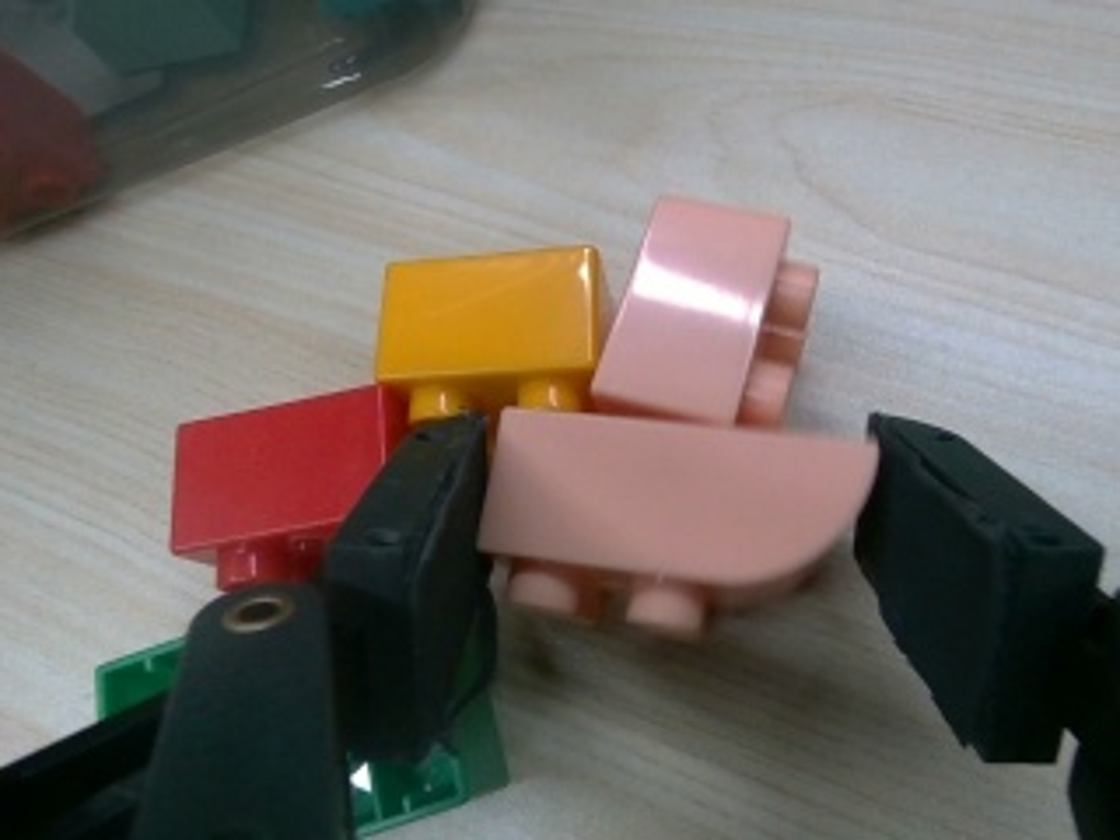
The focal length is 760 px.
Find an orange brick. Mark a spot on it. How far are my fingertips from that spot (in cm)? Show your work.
Where the fingertips would meet: pixel (671, 463), depth ≈ 11.2 cm
Orange brick: pixel (495, 316), depth ≈ 10.6 cm
Ahead = object depth - fingertip depth = 10.6 - 11.2 = -0.6 cm
Right of the fingertips ≈ -2.5 cm
Down from the fingertips ≈ -2.1 cm
Total distance = sqrt(ahead^2 + right^2 + down^2) = sqrt((-0.6)^2 + (-2.5)^2 + (-2.1)^2) = 3.3 cm
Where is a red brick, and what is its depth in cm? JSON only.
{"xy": [274, 481], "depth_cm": 10.3}
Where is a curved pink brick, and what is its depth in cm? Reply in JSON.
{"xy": [666, 502], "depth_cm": 8.0}
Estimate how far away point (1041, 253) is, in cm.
13.2
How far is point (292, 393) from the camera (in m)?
0.144
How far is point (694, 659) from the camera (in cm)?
11.6
